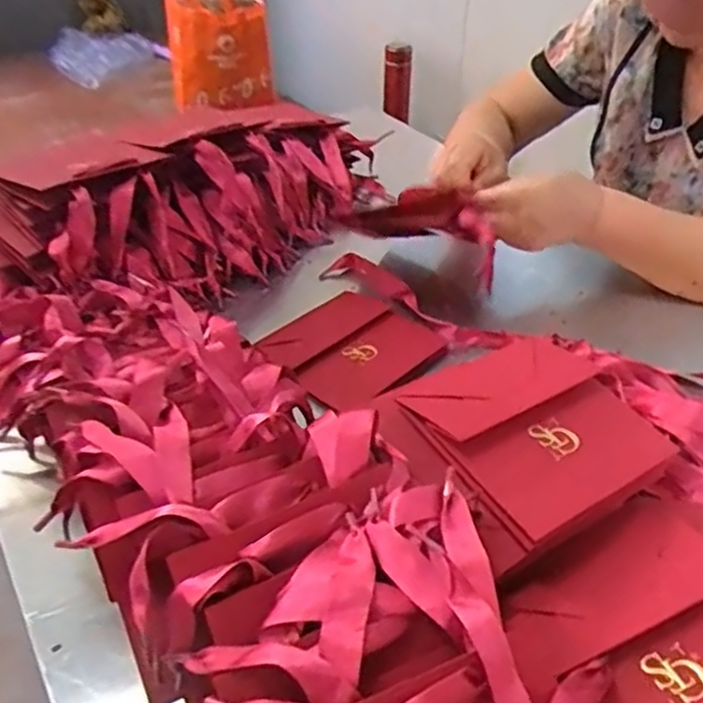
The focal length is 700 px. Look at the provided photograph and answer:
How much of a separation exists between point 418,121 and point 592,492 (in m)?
1.887

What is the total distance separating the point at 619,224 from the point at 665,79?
342 mm

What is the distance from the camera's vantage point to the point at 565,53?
3.199ft

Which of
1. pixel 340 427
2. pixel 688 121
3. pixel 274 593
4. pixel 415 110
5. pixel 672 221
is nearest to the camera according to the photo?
pixel 274 593

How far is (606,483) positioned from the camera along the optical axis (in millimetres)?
449

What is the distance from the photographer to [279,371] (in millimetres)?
504

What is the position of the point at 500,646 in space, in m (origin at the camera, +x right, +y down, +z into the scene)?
(0.072, 0.143, 0.338)

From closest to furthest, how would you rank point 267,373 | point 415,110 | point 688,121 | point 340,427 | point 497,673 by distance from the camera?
point 497,673
point 340,427
point 267,373
point 688,121
point 415,110

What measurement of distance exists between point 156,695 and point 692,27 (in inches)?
31.94

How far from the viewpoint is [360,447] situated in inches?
16.41

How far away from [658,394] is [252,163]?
0.480 m

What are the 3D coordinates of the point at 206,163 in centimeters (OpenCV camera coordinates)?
(-15.1, -19.5, 72.3)

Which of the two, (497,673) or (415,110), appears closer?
(497,673)

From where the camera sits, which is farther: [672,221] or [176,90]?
[176,90]

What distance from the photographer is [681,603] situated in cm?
38.9

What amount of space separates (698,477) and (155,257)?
1.711 ft

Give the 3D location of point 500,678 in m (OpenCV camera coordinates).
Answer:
(0.070, 0.154, 0.327)

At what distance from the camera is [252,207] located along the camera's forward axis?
76.8 centimetres

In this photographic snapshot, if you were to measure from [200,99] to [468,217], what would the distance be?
5.744ft

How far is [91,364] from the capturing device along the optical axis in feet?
1.675

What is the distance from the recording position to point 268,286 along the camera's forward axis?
0.787m

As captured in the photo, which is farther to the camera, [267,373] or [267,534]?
[267,373]

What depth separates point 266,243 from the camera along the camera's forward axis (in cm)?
80.3
